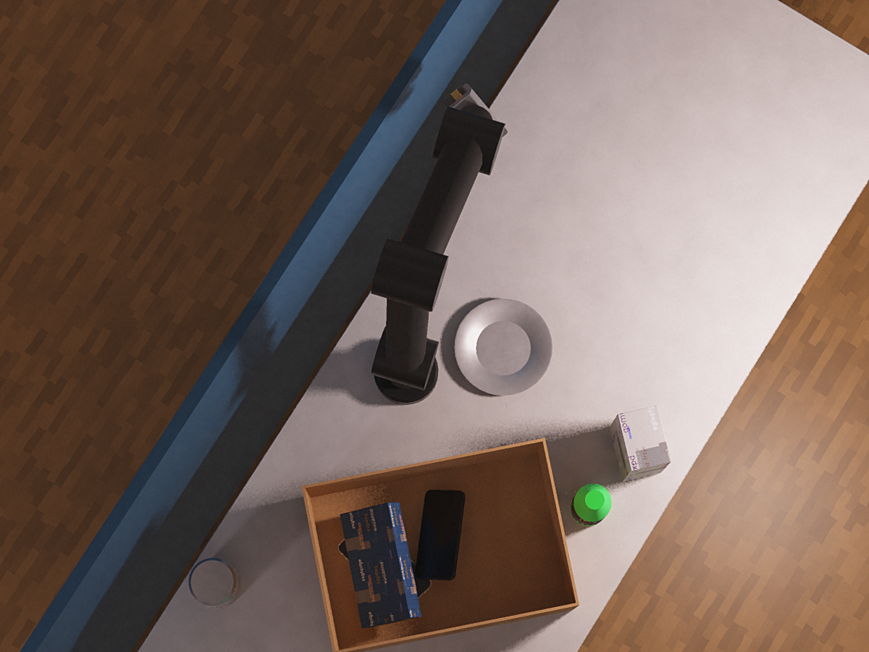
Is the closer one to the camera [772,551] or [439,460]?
[439,460]

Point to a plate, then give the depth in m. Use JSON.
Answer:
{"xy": [503, 347], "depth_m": 3.877}

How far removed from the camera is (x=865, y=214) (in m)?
4.59

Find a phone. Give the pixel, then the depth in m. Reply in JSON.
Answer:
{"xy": [439, 535], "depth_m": 3.799}

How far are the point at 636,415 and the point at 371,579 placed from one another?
491 mm

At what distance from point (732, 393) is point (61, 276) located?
1.39 meters

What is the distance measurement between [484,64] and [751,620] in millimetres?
1143

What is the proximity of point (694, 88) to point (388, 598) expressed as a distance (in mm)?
975

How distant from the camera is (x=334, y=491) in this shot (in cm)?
381.6

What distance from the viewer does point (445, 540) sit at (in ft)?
12.44

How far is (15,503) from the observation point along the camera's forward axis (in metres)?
4.50

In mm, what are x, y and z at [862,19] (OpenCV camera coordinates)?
(827, -593, 4651)

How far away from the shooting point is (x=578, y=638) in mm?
3807

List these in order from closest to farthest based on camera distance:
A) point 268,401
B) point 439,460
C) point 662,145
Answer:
point 439,460 → point 662,145 → point 268,401

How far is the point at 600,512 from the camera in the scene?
146.51 inches

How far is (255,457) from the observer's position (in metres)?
4.50

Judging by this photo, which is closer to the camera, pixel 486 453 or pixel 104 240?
pixel 486 453

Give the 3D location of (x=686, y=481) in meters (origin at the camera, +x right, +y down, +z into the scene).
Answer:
(0.473, 0.291, 4.508)

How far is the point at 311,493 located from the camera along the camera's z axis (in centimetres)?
377.8
